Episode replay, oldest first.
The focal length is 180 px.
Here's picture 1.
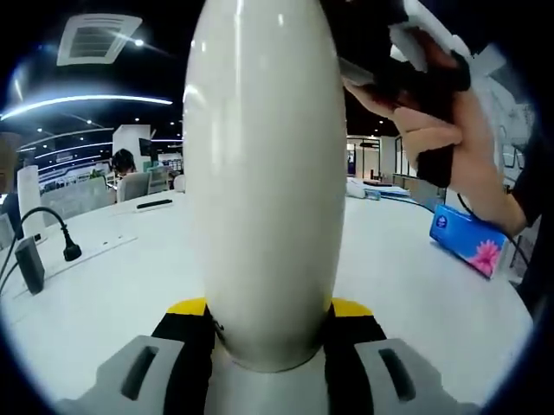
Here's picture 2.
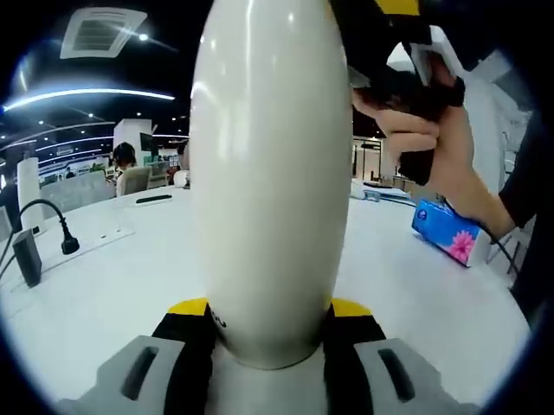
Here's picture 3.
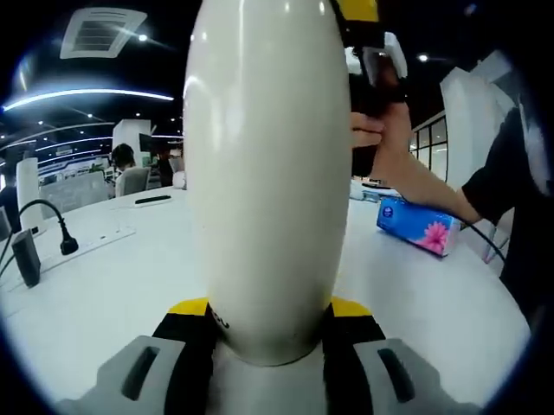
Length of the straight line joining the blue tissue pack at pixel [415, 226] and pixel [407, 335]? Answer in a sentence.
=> I get 17.0 centimeters.
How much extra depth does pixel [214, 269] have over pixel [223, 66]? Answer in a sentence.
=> Pixel [214, 269] sits 2.1 centimeters further back.
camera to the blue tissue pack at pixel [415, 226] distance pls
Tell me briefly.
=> 20.1 centimeters from the camera.
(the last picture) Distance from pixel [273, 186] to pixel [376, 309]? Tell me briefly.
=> roughly 12.1 centimeters
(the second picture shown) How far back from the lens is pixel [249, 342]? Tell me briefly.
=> 6.7 centimeters, roughly.
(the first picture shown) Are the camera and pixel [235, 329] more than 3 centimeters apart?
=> Yes
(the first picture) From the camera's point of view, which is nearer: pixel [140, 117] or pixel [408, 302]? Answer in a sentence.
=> The nearer one is pixel [408, 302].
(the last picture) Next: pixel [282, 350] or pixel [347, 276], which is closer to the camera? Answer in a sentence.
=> Pixel [282, 350] is the nearer one.
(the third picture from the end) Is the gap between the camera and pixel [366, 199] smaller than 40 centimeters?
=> No
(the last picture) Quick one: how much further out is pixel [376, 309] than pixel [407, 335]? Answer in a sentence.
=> I'd say 3.1 centimeters.
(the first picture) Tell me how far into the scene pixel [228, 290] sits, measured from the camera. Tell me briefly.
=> Close to 6.1 centimeters.
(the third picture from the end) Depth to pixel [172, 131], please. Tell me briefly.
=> Estimated at 440.4 centimeters.
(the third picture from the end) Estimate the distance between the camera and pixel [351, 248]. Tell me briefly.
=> Approximately 21.4 centimeters.
